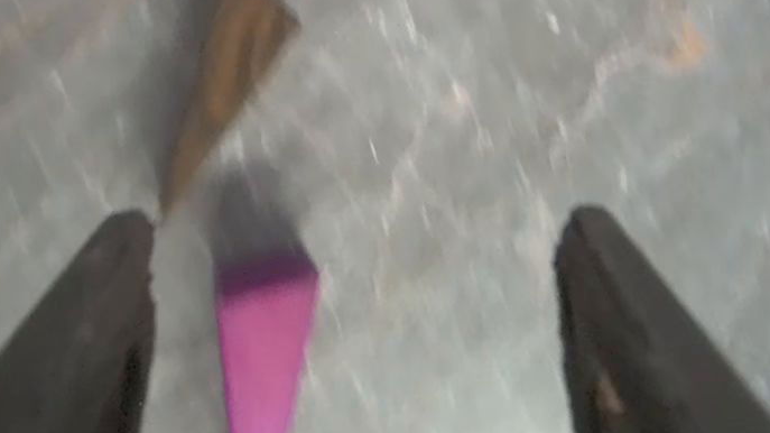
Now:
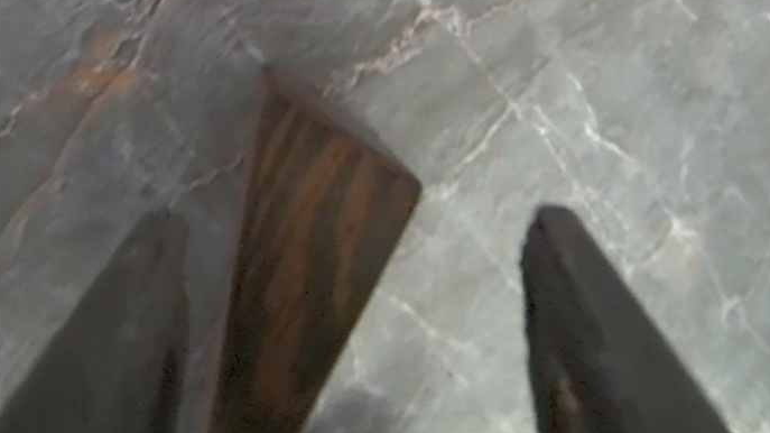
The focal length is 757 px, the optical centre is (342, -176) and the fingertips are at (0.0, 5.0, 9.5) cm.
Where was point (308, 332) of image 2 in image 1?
[236, 80]
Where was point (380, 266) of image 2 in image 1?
[274, 56]
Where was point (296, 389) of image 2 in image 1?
[226, 110]
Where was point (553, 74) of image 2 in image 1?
out of view
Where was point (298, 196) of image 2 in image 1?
[237, 12]
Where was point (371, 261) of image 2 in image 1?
[270, 53]
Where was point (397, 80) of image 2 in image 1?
out of view
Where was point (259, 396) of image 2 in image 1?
[207, 109]
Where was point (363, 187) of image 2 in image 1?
[270, 16]
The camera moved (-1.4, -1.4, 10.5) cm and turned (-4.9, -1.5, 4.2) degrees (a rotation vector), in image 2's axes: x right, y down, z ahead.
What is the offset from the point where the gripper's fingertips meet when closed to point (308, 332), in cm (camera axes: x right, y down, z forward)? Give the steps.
Same point in image 1: (236, 80)
Lens distortion: small
Without the rotation = (236, 80) rotated by (4.9, 1.5, -4.2) degrees = (275, 15)
Parallax in y = 15 − 332 = -317 px
Pixels from centre = 15 − (-176) = 191 px
Depth = (focal length × move down − pixels from centre × move ahead) / parallax = (757 × (-1.4) − 191 × 10.5) / (-317) = (-1059.8 − 2005.5) / (-317) = -3065.3 / (-317) = 9.7 cm
Right of the camera ≈ -0.4 cm
Down from the camera ≈ 6.1 cm
From the fingertips = (right, down, depth) − fingertips = (-0.4, 6.1, 9.7) − (0.0, 5.0, 9.5) = (-0.4, 1.1, 0.2) cm
Between the fingers? yes
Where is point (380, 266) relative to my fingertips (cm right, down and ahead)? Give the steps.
Same point in image 1: (274, 56)
Lens distortion: small
Without the rotation = (274, 56) rotated by (4.9, 1.5, -4.2) degrees = (310, -10)
Parallax in y = -10 − 266 = -276 px
Pixels from centre = -10 − (-176) = 166 px
Depth = (focal length × move down − pixels from centre × move ahead) / parallax = (757 × (-1.4) − 166 × 10.5) / (-276) = (-1059.8 − 1743) / (-276) = -2802.8 / (-276) = 10.2 cm
Right of the camera ≈ 0.5 cm
Down from the camera ≈ 5.6 cm
From the fingertips = (right, down, depth) − fingertips = (0.5, 5.6, 10.2) − (0.0, 5.0, 9.5) = (0.5, 0.6, 0.7) cm
Between the fingers? yes
